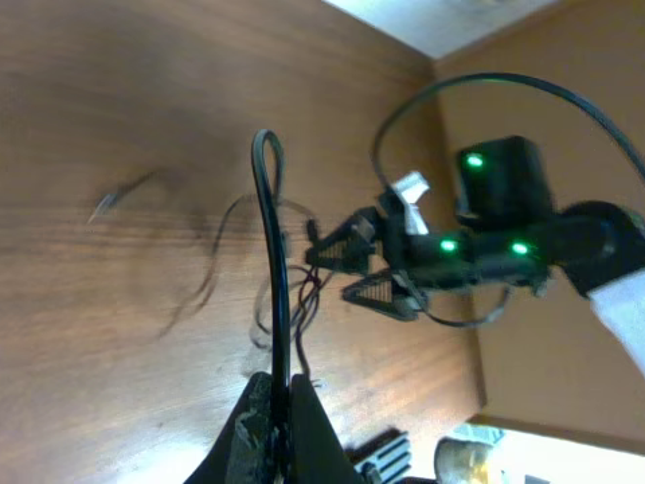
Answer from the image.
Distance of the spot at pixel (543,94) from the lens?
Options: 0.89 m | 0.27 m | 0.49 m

0.89 m

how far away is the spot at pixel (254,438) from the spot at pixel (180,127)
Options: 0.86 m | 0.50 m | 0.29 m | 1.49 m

0.50 m

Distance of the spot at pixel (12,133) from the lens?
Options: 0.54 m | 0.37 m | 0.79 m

0.37 m

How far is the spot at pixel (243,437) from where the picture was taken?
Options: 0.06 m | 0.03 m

0.06 m

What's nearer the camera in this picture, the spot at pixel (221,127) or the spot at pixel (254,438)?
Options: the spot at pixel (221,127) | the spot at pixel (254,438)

the spot at pixel (254,438)

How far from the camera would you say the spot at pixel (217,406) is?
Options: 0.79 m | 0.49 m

0.49 m

